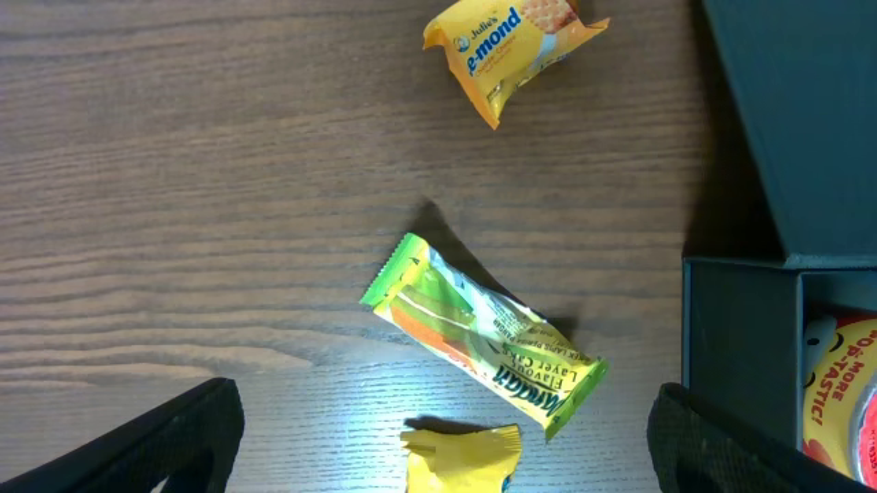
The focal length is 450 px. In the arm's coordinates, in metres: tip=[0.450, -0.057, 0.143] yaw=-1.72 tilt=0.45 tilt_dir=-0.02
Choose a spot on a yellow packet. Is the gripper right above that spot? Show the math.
Yellow packet: pixel (458, 463)
Going straight down, the gripper lands at: (455, 313)
Offset right in the picture ≈ 0.003 m
Offset up in the picture ≈ -0.078 m
Picture right, in the arm's axes = (cos(yaw), sin(yaw)) = (cos(-1.72), sin(-1.72)) = (-0.149, -0.989)
Picture up, in the arm's axes = (-sin(yaw), cos(yaw)) = (0.989, -0.149)
Move = offset right × picture right + offset up × picture up = 0.003 × (-0.149, -0.989) + (-0.078) × (0.989, -0.149) = (-0.078, 0.009) m
Target = tip + move = (0.450, -0.057) + (-0.078, 0.009) = (0.372, -0.048) m
Distance to move = √((-0.078)² + 0.009²) = 0.079 m
Lined up (within 0.02 m)? 0.079 ≥ 0.02, so no
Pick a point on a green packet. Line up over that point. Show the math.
Green packet: pixel (473, 326)
Going straight down, the gripper lands at: (455, 313)
Offset right in the picture ≈ 0.009 m
Offset up in the picture ≈ -0.007 m
Picture right, in the arm's axes = (cos(yaw), sin(yaw)) = (cos(-1.72), sin(-1.72)) = (-0.149, -0.989)
Picture up, in the arm's axes = (-sin(yaw), cos(yaw)) = (0.989, -0.149)
Move = offset right × picture right + offset up × picture up = 0.009 × (-0.149, -0.989) + (-0.007) × (0.989, -0.149) = (-0.008, -0.008) m
Target = tip + move = (0.450, -0.057) + (-0.008, -0.008) = (0.442, -0.065) m
Distance to move = √((-0.008)² + (-0.008)²) = 0.011 m
Lined up before the move (within 0.02 m)? 0.011 < 0.02, so yes
